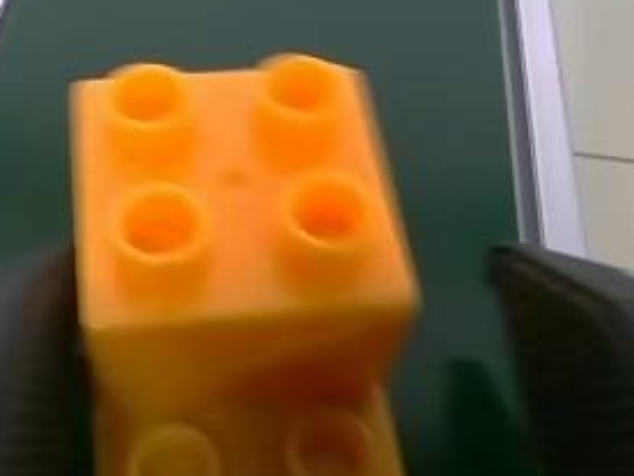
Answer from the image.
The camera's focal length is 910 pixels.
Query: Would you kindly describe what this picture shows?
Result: A close-up, slightly blurry view shows orange-yellow toy bricks with round studs between dark gripper fingers, above a dark green surface with a pale metallic edge.
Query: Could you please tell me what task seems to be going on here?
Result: Handling toy building blocks
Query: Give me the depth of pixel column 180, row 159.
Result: roughly 9.4 cm
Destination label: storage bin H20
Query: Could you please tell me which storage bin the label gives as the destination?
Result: The destination is storage bin H20.
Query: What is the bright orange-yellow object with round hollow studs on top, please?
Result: A toy building brick
